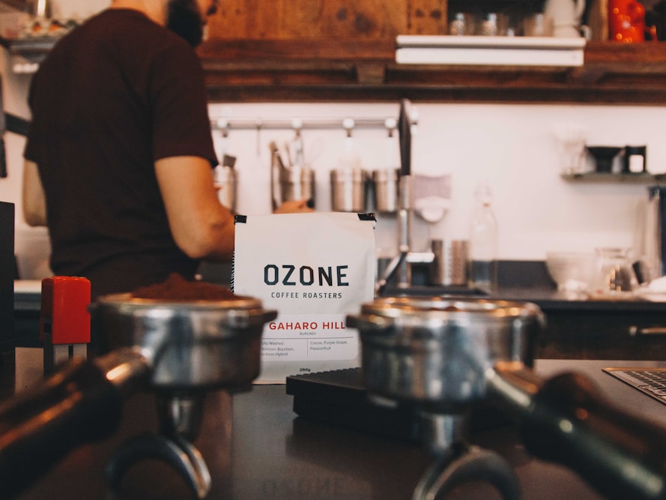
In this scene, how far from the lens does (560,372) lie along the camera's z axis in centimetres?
34

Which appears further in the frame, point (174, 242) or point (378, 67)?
point (378, 67)

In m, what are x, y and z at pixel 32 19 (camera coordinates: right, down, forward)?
(-1.09, -0.84, 2.33)

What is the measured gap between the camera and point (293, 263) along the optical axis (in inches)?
32.4

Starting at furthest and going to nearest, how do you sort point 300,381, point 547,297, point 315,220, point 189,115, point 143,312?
point 547,297 > point 189,115 > point 315,220 > point 300,381 > point 143,312

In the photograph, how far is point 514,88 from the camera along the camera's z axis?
2.57 meters

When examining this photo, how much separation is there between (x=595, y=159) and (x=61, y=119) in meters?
2.04

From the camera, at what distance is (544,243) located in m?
2.63

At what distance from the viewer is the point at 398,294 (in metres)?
2.14

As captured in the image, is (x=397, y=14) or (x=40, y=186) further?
(x=397, y=14)

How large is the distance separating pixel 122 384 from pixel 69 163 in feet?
3.66

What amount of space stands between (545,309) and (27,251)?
6.34 ft

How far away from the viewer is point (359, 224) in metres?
0.85

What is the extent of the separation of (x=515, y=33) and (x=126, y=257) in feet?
6.32

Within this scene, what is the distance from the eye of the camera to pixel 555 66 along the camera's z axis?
2.21 m

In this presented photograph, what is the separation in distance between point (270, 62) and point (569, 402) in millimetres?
2145

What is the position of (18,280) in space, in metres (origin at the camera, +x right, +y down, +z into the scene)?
(-1.04, 0.10, 2.13)

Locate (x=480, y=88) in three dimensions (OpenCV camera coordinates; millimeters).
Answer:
(597, -655, 2560)

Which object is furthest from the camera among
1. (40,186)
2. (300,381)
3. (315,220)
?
(40,186)

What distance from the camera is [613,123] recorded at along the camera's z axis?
2618 millimetres

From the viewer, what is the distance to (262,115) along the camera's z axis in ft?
8.71

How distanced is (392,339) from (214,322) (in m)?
0.10
